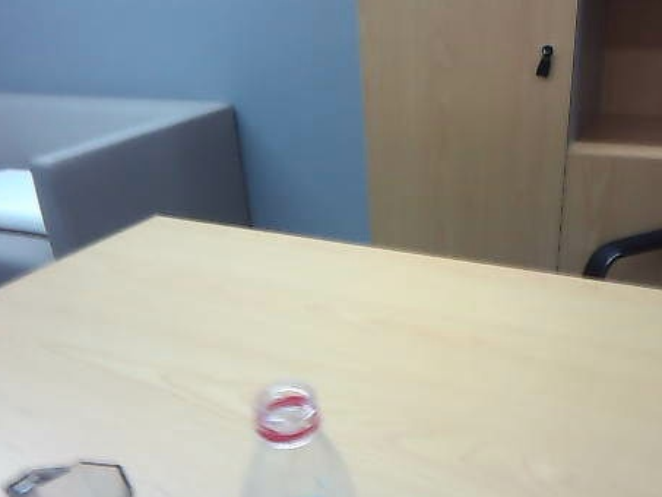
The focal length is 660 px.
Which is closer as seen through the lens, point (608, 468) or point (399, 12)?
point (608, 468)

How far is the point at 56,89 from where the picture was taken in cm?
279.7

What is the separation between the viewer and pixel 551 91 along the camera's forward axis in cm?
141.4

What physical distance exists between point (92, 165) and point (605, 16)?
1431 millimetres

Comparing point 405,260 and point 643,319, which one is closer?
point 643,319

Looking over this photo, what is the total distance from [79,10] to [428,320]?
223.9 cm

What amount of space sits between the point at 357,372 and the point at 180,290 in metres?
0.36

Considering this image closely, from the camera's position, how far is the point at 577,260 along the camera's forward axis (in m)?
1.52

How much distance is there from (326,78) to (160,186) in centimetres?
63.1

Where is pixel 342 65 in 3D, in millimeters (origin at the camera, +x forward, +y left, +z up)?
(2113, -39, 573)

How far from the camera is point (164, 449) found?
65.7cm

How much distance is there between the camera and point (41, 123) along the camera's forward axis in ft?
8.92

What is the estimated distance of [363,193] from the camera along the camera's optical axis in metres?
2.25

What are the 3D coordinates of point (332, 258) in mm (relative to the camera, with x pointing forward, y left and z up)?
(1050, -2, -15)

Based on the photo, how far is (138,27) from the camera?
2.46m

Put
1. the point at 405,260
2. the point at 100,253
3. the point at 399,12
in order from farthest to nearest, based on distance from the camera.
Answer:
1. the point at 399,12
2. the point at 100,253
3. the point at 405,260

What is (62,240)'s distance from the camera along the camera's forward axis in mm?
1943

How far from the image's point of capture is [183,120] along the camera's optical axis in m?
2.23

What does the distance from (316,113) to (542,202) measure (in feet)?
3.15

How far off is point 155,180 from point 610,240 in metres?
1.39

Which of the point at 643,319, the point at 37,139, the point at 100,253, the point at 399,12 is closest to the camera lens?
the point at 643,319

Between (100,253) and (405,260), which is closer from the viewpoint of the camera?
(405,260)

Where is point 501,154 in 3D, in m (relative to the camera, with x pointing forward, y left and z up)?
(1.520, -0.395, 0.219)
